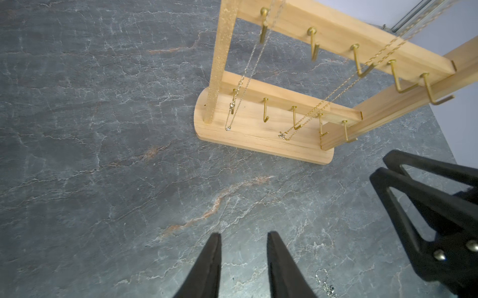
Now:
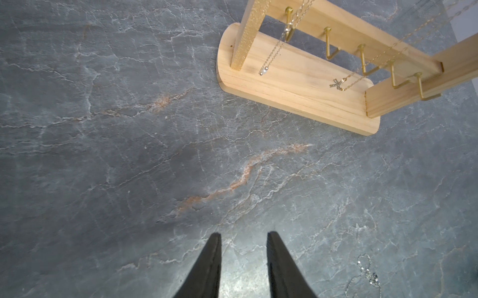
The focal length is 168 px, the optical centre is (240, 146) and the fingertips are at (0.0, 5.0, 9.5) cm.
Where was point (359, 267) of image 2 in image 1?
[317, 280]
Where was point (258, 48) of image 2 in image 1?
[226, 104]
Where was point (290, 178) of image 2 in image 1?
[254, 205]
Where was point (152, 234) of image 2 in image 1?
[141, 256]
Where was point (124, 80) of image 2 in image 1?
[124, 139]
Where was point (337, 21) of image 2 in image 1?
[269, 95]
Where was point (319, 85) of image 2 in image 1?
[277, 127]
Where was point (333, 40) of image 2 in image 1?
[271, 105]
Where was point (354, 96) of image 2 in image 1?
[309, 133]
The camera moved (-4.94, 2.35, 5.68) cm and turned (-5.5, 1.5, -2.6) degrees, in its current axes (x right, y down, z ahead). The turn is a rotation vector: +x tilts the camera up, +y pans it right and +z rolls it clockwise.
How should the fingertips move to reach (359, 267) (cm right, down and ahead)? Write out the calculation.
Match in image 1: (317, 280)
Lens distortion: small
With the camera's turn undone = (317, 280) rotated by (5.5, -1.5, 2.6) degrees = (301, 257)
Parallax in x = 301 - 359 = -58 px
Pixels from centre = 301 - 240 = 61 px
Depth = (focal length × move right - pixels from centre × move ahead) / parallax = (168 × (-4.94) - 61 × 5.68) / (-58) = (-829.92 - 346.48) / (-58) = -1176.4 / (-58) = 20.3 cm
Right of the camera ≈ 14.3 cm
Down from the camera ≈ 13.7 cm
Offset = (right, down, depth) - fingertips = (14.3, 13.7, 20.3) - (0.0, 5.0, 9.5) = (14.3, 8.7, 10.8) cm
Between the fingers? no
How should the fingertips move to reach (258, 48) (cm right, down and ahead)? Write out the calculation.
Match in image 1: (226, 104)
Lens distortion: small, but non-square pixels can throw off triangulation
Depth by eye ≈ 21.4 cm
Right of the camera ≈ 2.3 cm
Down from the camera ≈ -11.7 cm
Offset = (right, down, depth) - fingertips = (2.3, -11.7, 21.4) - (0.0, 5.0, 9.5) = (2.3, -16.7, 11.9) cm
Between the fingers? no
